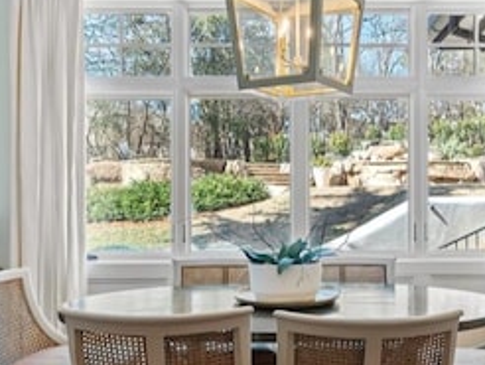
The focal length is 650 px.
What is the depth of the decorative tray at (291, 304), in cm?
234.4
